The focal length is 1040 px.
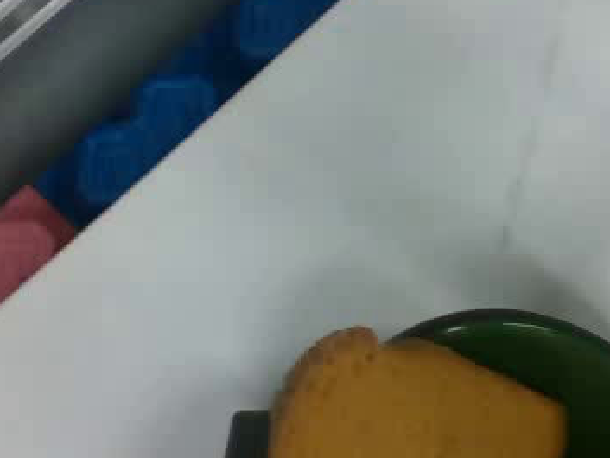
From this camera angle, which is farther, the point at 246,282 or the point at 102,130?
the point at 102,130

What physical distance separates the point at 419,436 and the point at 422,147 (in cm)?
15.1

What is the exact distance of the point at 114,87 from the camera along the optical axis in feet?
2.16

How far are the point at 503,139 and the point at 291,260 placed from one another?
11.5cm

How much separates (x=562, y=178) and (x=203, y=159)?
16.5 centimetres

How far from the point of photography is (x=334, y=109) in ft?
1.60

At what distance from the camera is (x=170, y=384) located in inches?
17.76

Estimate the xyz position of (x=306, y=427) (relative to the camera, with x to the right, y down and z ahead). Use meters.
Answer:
(0.001, 0.070, 0.367)

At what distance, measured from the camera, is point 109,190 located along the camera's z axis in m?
0.66

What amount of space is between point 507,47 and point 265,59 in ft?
0.69

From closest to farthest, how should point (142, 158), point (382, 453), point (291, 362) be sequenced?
point (382, 453)
point (291, 362)
point (142, 158)

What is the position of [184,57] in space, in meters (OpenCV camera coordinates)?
(-0.078, -0.110, 0.678)

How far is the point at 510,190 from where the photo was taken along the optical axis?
18.81 inches

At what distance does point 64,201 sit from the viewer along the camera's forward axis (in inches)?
26.18

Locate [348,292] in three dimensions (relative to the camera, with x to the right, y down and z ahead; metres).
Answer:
(0.019, 0.029, 0.463)

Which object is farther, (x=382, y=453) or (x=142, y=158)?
(x=142, y=158)

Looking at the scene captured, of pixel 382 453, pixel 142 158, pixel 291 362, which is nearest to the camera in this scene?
pixel 382 453

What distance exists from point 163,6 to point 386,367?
1.101 feet

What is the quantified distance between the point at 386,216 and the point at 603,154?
10.6 centimetres

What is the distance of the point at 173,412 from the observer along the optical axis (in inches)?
17.63

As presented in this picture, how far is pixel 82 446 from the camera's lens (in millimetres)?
443

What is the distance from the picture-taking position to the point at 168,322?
45.9cm

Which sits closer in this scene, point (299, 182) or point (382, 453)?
point (382, 453)
